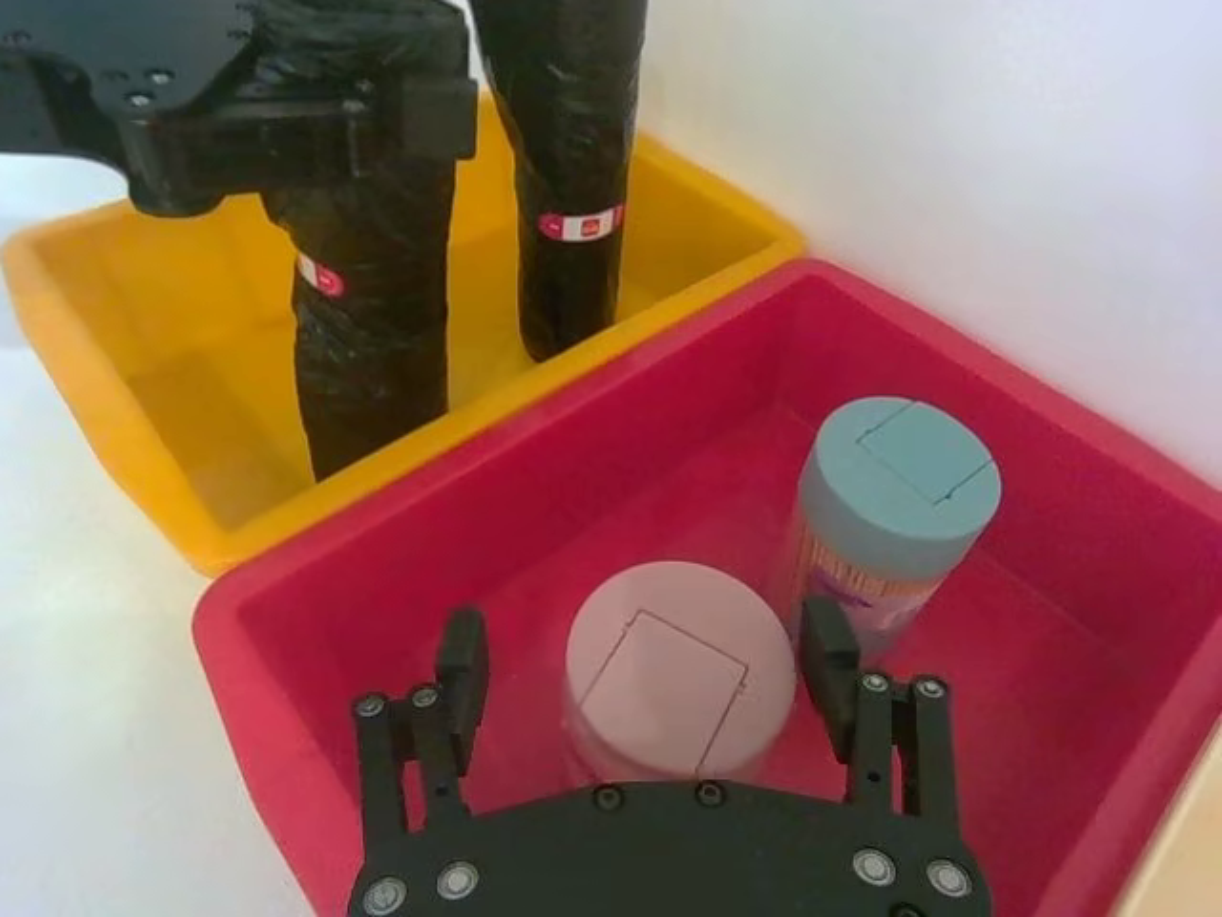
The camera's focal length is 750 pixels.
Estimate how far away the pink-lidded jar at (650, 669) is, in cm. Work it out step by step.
Actual span ≈ 4.8 cm
Edges: (566, 669), (795, 669)
Apparent span = 795 - 566 = 229 px
Distance from the camera = focal length * actual span / apparent span = 750 * 4.8 / 229 = 15.7 cm
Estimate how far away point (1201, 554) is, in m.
0.216
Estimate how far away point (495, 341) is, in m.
0.335
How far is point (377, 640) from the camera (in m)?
0.222
